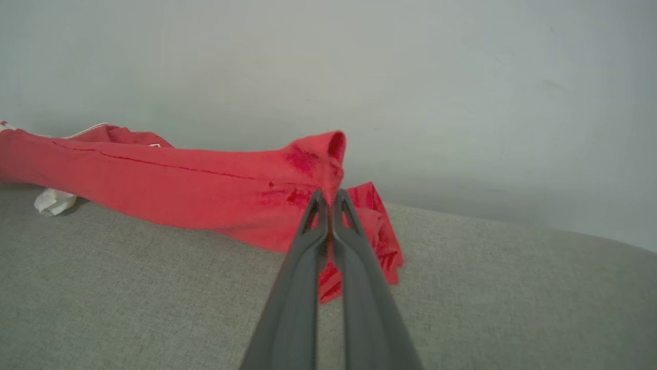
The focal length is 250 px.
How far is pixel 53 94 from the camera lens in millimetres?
417

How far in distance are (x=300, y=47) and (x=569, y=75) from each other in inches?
11.35

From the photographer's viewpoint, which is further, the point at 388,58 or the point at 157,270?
the point at 388,58

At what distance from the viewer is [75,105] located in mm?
428

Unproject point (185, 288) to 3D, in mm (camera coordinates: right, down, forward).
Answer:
(-108, 83, 188)

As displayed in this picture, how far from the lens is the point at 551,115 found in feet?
0.94

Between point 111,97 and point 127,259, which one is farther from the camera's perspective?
point 111,97

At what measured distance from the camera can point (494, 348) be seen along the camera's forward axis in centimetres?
16.4

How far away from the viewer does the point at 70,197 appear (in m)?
0.24

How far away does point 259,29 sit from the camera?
0.890ft

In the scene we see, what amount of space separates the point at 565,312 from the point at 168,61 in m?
0.49

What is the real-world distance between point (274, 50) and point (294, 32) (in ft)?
0.11

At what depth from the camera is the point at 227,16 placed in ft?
0.88

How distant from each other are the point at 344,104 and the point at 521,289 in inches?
10.47

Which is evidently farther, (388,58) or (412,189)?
(412,189)

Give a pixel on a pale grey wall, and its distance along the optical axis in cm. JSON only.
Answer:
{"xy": [360, 67], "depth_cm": 28.6}

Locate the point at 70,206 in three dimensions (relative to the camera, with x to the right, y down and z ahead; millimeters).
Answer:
(-260, 26, 242)

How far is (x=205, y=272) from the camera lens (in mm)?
197
